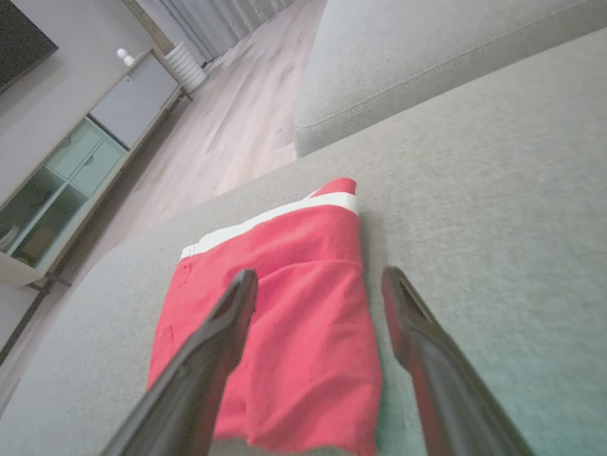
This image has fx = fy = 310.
Question: The point at column 96, row 389 and the point at column 196, row 394: which is further from the camera?
Answer: The point at column 96, row 389

Question: The point at column 407, row 131 and the low cabinet @ column 67, row 184: which is further from the camera?
Answer: The low cabinet @ column 67, row 184

Question: The point at column 62, row 66 and the point at column 40, row 291: which is further from the camera?
Answer: The point at column 62, row 66

Question: The point at column 539, row 304 and the point at column 347, row 123: which is further from the camera?
Answer: The point at column 347, row 123

Question: Straight-line distance, the low cabinet @ column 67, row 184 to the point at column 539, row 304?
Answer: 236.6 centimetres

Question: The point at column 96, row 389 and the point at column 347, row 123: distance?
Answer: 45.0 centimetres

Question: In three-dimensional space, how far apart are the point at column 62, row 66 and the point at column 196, row 394?
Answer: 313.6 centimetres

